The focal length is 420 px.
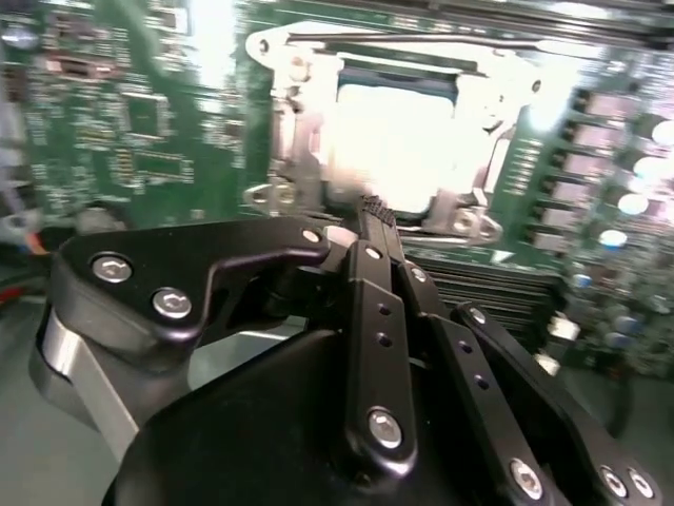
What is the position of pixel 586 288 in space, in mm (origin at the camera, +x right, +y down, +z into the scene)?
(106, 16, 174)

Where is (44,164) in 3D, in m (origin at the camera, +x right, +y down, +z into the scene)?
(-0.120, -0.035, 0.170)

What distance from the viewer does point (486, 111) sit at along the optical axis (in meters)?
0.14

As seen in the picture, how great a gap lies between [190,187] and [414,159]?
3.54 inches

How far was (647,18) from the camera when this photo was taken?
127mm

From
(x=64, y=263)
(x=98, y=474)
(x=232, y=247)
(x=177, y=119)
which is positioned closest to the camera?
(x=64, y=263)

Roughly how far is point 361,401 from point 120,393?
0.128 ft

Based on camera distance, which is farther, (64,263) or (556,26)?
(556,26)

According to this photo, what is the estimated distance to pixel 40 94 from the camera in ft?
0.51

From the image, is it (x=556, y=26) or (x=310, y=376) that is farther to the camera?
(x=556, y=26)

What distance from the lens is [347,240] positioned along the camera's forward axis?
133 mm

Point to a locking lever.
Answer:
(422, 38)

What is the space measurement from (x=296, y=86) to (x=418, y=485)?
0.12 meters

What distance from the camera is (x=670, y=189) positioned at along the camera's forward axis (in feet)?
0.51

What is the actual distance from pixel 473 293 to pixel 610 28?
10.6 centimetres

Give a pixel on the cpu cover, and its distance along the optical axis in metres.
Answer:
[305, 127], 0.148 metres

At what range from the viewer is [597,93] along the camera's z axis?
0.14 meters

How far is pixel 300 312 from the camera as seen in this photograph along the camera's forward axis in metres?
0.12

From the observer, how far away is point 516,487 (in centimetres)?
6.2
